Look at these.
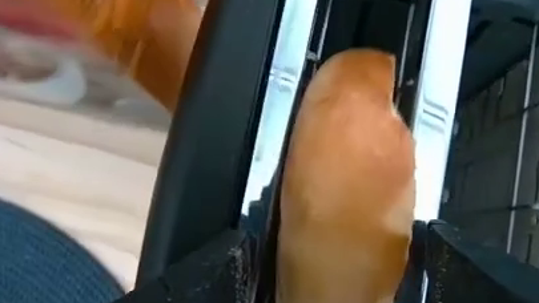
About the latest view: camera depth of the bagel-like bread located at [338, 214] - 9cm
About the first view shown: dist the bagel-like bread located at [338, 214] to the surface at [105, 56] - 11cm
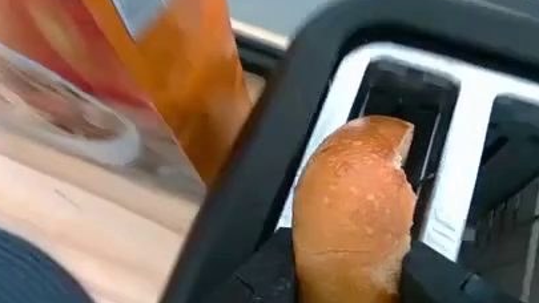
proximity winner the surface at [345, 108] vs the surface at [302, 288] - the surface at [302, 288]
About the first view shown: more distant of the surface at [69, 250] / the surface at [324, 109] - the surface at [69, 250]
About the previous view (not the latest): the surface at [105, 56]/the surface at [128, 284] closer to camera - the surface at [105, 56]
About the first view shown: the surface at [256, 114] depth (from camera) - 12cm
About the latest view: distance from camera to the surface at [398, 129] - 10cm
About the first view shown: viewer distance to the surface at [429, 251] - 10cm
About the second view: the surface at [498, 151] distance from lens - 17cm
